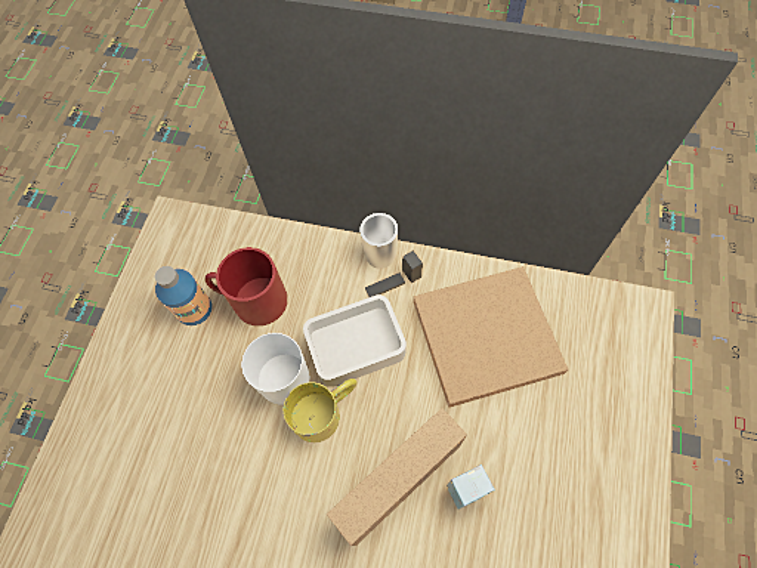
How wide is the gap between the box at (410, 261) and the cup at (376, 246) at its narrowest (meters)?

0.017

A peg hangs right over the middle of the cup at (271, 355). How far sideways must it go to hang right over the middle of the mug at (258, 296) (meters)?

0.139

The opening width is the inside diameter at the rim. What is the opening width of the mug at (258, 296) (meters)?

0.080

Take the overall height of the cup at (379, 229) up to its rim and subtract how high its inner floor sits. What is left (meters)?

0.081

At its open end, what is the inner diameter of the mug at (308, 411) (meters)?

0.071

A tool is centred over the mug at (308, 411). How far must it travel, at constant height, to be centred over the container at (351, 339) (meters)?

0.128

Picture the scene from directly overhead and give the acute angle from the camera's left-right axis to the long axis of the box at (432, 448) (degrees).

41

